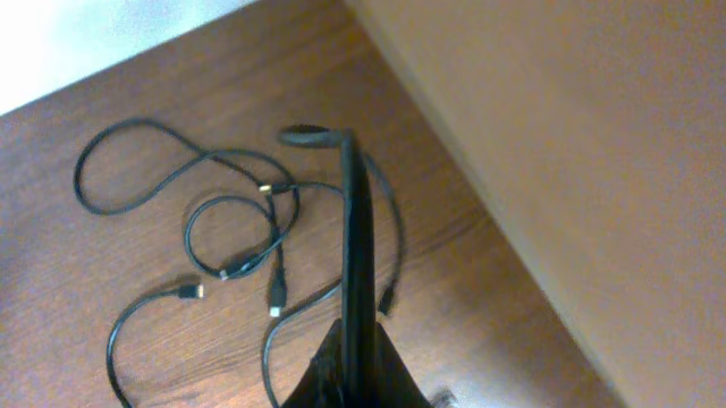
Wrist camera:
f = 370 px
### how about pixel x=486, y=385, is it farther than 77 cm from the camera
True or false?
false

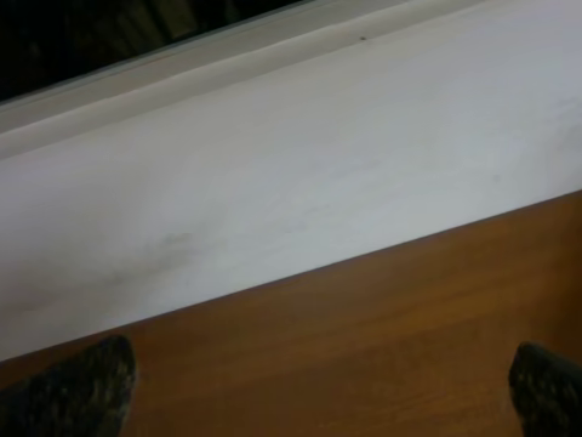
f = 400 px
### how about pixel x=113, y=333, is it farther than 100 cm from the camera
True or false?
false

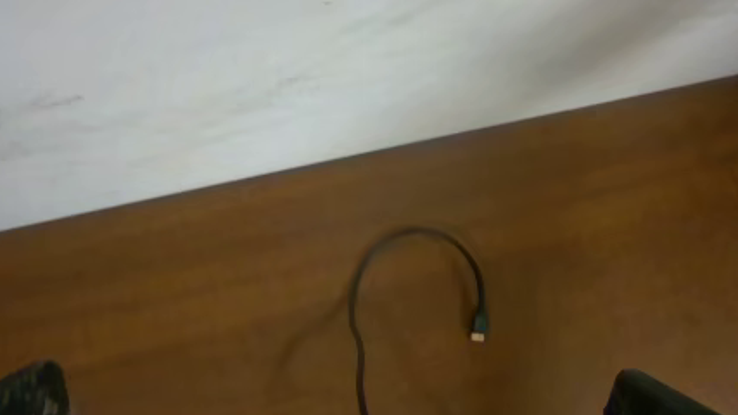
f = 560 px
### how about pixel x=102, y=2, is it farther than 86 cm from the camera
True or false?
false

